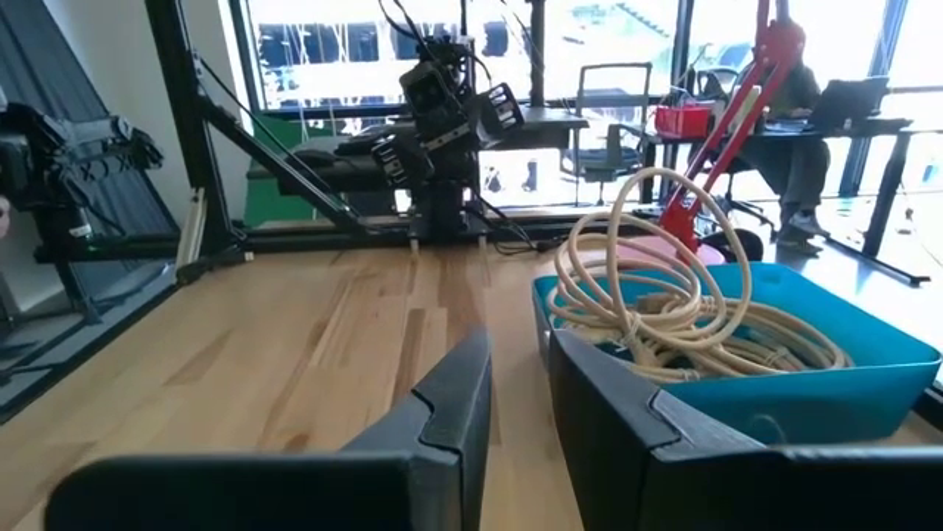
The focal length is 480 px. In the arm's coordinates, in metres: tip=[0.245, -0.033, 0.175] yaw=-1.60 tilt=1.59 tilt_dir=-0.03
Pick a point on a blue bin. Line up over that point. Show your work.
Blue bin: at (846, 404)
Spot straight below the gripper: below the picture
Gap right in the picture ≈ 0.234 m
Gap up in the picture ≈ 0.177 m
Picture right, in the arm's axes = (cos(yaw), sin(yaw)) = (cos(-1.60), sin(-1.60)) = (-0.029, -1.000)
Picture up, in the arm's axes = (-sin(yaw), cos(yaw)) = (1.000, -0.029)
Move = gap right * picture right + gap up * picture up = 0.234 * (-0.029, -1.000) + 0.177 * (1.000, -0.029) = (0.170, -0.239) m
Goal = tip + move = (0.245, -0.033) + (0.170, -0.239) = (0.415, -0.272) m
Distance to move = sqrt(0.170^2 + (-0.239)^2) = 0.293 m
Lined up to begin with (within 0.02 m)? 0.293 >= 0.02, so no
